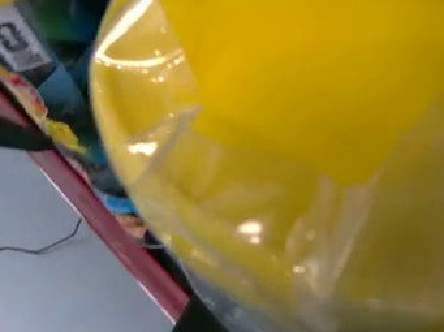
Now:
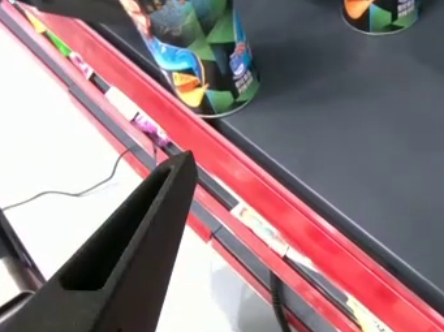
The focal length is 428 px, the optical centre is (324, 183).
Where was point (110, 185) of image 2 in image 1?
[72, 242]
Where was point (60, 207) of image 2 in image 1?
[16, 266]
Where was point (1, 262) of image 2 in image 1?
out of view
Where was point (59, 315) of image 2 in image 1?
on the gripper
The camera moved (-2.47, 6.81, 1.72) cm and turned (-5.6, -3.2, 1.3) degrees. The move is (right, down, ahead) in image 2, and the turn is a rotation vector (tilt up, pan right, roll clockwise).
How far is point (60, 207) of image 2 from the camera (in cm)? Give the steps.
Same point in image 1: (16, 266)
Lens distortion: small
With the camera's turn undone = (16, 266) rotated by (5.6, 3.2, -1.3) degrees = (56, 227)
Shift in y = 227 − 207 = 20 px
Pixels from centre = 227 − 183 = 44 px
Depth = (focal length × move down − pixels from centre × move ahead) ÷ shift = (428 × 6.81 − 44 × 1.72) ÷ 20 = (2914.68 − 75.68) ÷ 20 = 2839 ÷ 20 = 141.9 cm
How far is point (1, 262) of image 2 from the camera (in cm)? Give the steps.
Same point in image 1: out of view, so can't triangulate
Estimated depth ≈ 42.6 cm
